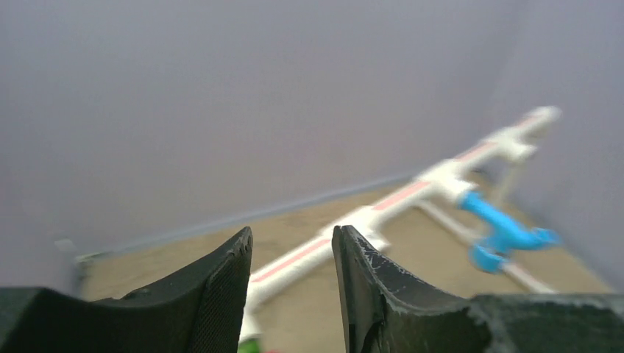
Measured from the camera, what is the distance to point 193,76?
23.47 inches

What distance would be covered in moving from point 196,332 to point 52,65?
2.104 feet

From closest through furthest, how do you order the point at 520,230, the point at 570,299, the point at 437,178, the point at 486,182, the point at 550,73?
1. the point at 570,299
2. the point at 520,230
3. the point at 437,178
4. the point at 550,73
5. the point at 486,182

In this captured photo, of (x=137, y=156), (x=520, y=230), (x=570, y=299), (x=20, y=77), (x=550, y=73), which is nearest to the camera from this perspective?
(x=570, y=299)

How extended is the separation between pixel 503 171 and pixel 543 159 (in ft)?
0.461

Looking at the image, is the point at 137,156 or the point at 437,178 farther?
the point at 137,156

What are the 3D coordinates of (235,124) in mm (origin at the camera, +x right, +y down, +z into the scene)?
(-177, -119, 684)

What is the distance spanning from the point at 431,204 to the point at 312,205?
33.3 cm

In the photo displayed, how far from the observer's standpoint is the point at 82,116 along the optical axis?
57.5 cm

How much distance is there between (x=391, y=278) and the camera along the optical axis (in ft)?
0.282

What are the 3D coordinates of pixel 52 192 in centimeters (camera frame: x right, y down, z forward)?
(-54.5, 2.6, 64.4)

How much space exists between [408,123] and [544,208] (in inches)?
17.95

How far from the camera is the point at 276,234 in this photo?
2.683 feet

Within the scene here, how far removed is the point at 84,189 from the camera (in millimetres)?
664

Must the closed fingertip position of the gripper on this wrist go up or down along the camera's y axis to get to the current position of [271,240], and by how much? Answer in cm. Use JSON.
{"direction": "down", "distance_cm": 13.0}

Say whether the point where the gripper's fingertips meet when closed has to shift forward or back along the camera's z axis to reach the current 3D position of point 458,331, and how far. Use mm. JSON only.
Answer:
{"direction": "back", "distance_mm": 111}

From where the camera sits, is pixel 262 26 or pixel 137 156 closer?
pixel 262 26

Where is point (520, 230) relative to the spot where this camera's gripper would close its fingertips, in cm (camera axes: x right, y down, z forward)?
(23.8, 3.2, 20.6)

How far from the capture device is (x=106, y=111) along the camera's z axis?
583 millimetres

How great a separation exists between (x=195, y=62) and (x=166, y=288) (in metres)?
0.594

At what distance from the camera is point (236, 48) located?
1.934 feet

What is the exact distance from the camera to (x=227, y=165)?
0.742 metres

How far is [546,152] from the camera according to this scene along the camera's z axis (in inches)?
32.98

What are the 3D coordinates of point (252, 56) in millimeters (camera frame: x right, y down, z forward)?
(-125, -238, 607)

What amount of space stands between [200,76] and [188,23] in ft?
0.309

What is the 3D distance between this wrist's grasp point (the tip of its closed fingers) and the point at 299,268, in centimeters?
18.5

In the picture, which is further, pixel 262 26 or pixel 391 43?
pixel 391 43
